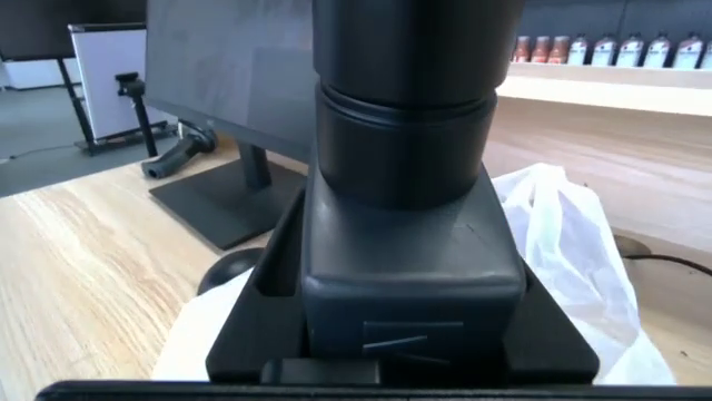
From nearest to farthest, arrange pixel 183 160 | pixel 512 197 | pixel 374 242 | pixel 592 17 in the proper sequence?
pixel 374 242 → pixel 512 197 → pixel 183 160 → pixel 592 17

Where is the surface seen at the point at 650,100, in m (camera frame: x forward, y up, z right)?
(0.283, 0.080, 0.235)

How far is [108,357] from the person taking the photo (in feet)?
0.96

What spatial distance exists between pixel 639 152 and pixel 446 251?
16.29 inches

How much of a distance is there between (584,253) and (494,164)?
25.7cm

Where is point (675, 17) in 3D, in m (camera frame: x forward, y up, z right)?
(1.374, 0.711, 1.236)

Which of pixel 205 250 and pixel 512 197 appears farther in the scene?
pixel 205 250

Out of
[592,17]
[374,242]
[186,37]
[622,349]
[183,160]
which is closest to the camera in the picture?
[374,242]

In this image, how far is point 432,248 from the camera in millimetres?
66

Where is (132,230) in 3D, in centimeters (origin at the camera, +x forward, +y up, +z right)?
(45.9, -3.6, -28.4)

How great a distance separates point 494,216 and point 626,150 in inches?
15.71

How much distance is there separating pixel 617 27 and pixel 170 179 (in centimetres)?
183.2

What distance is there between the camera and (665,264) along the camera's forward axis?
355 millimetres

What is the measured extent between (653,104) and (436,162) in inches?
12.52

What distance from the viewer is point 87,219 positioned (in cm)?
48.9

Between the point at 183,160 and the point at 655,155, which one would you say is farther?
the point at 183,160

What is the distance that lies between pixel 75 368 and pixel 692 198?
0.58 meters

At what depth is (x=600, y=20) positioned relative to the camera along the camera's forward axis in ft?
5.06

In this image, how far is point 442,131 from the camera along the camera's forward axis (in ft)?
0.20

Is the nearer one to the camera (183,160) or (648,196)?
(648,196)

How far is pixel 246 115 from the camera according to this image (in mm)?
395

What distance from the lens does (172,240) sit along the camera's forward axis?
43.6 centimetres

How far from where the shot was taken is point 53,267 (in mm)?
398
